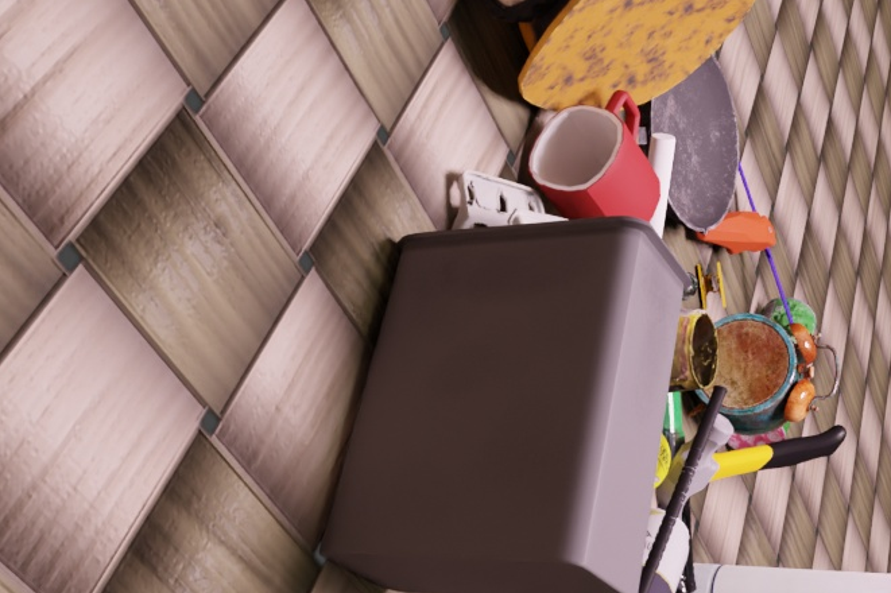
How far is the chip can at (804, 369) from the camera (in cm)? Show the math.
Edge pixels: (794, 297), (767, 443)
True size across the line of sight ≈ 17.7 cm
Size in the image = sqrt((794 - 767)^2 + (443 - 297)^2) = 148 px
Focal length ≈ 1240 px
Distance from the camera = focal length * true size / size in the image = 1240 * 17.7 / 148 = 148.3 cm
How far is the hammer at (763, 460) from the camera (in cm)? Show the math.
Edge pixels: (656, 483), (846, 429)
True size across the line of sight ≈ 19.7 cm
Size in the image = sqrt((846 - 656)^2 + (483 - 429)^2) = 198 px
Distance from the camera = focal length * true size / size in the image = 1240 * 19.7 / 198 = 123.4 cm
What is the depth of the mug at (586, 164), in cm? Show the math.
Edge pixels: (528, 174), (656, 175)
True size across the line of sight ≈ 10.9 cm
Size in the image = sqrt((656 - 528)^2 + (175 - 174)^2) = 128 px
Distance from the camera = focal length * true size / size in the image = 1240 * 10.9 / 128 = 105.6 cm
